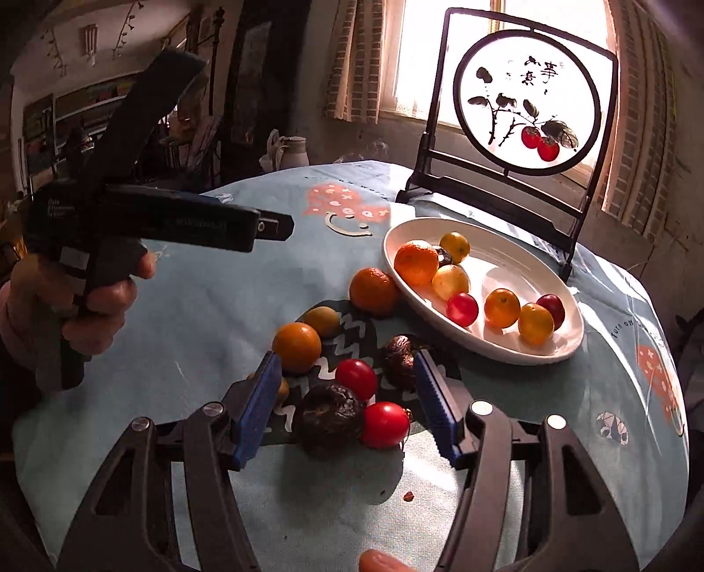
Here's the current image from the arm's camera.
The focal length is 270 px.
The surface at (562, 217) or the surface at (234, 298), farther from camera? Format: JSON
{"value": "surface at (562, 217)"}

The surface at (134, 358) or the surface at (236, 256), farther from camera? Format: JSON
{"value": "surface at (236, 256)"}

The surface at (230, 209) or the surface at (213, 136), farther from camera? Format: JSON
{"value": "surface at (213, 136)"}

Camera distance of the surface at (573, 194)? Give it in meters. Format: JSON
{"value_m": 0.737}

